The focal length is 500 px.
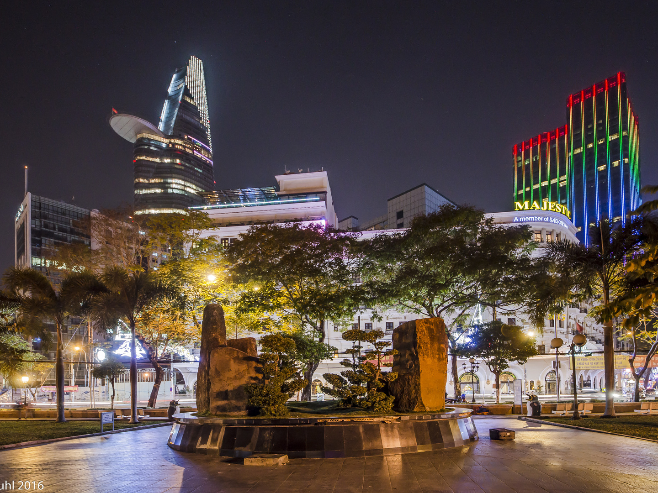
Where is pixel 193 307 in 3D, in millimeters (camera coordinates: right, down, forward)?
(-7707, 3486, 28454)

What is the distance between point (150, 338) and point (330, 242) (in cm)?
1307

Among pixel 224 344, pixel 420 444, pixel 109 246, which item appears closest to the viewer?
pixel 420 444

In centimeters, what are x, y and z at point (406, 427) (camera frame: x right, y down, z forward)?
(187, 437, 1220)

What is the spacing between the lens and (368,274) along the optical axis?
27.3 meters

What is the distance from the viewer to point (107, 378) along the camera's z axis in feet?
108

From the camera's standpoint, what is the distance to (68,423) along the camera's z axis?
21.4 m

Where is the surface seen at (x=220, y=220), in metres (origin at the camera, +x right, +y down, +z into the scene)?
(-13.83, -3.28, 63.99)

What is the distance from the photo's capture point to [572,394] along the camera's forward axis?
52162 millimetres

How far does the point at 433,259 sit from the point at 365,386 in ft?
38.5

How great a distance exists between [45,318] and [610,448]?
75.4 ft

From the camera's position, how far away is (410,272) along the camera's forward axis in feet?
81.9

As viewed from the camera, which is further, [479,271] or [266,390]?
[479,271]

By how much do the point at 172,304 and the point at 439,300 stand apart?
14.9 metres

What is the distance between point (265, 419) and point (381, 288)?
14.0 meters

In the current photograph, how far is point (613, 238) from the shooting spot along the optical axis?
20.6 metres

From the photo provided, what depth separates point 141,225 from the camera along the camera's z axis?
37174 millimetres

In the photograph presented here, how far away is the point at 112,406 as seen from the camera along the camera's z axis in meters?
29.2

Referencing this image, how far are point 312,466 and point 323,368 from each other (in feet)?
145

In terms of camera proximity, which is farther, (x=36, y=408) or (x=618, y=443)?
(x=36, y=408)

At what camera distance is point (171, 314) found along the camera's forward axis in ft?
93.7

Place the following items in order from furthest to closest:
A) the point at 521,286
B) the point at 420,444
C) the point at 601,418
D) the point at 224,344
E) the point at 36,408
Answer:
1. the point at 36,408
2. the point at 521,286
3. the point at 601,418
4. the point at 224,344
5. the point at 420,444
